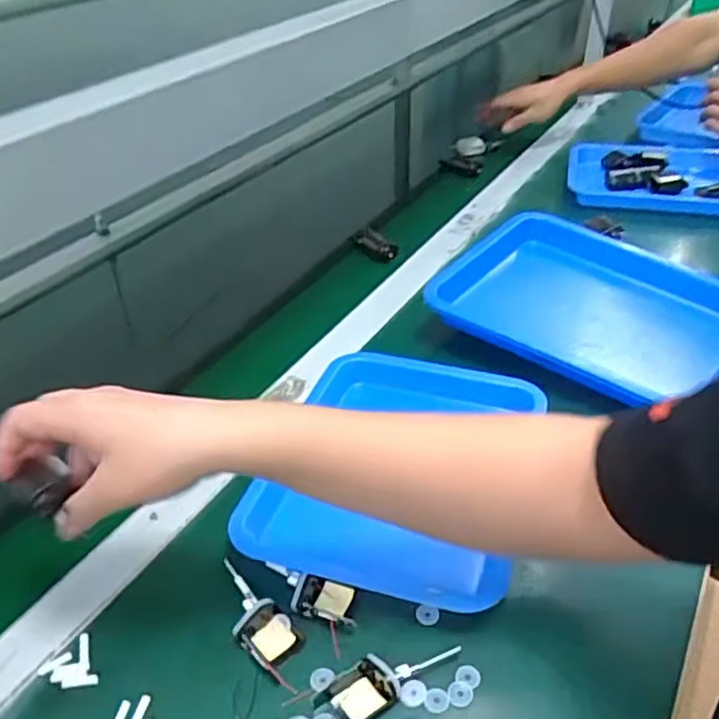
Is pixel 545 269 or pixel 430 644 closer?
pixel 430 644

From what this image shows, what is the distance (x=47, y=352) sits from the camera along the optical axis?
3.357 feet

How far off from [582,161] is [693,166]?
7.08 inches

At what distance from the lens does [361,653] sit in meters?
0.44

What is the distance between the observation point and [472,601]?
44.2 centimetres

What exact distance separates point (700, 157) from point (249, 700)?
3.719ft

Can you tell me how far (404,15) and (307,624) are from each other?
0.69 meters

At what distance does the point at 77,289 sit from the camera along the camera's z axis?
99.8 cm

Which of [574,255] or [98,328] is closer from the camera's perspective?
[574,255]

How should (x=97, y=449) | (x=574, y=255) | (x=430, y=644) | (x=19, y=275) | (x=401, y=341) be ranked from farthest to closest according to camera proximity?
1. (x=19, y=275)
2. (x=574, y=255)
3. (x=401, y=341)
4. (x=430, y=644)
5. (x=97, y=449)

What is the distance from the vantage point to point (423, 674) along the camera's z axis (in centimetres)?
42.0

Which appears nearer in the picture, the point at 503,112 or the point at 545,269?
the point at 545,269

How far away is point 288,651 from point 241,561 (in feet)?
0.27

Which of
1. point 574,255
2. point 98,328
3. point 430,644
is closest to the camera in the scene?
point 430,644

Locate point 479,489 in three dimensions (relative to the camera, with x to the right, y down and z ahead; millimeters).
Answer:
(77, 86, 404)

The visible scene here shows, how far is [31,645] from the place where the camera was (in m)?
0.45

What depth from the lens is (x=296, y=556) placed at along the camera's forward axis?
1.576ft

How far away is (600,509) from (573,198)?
0.75 meters

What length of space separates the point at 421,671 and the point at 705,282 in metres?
0.59

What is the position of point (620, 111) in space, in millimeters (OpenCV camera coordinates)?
(539, -490, 1423)

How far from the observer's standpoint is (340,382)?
692mm

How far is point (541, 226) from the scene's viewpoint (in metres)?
0.87

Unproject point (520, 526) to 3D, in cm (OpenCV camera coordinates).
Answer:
(10.5, 11.0, 40.4)
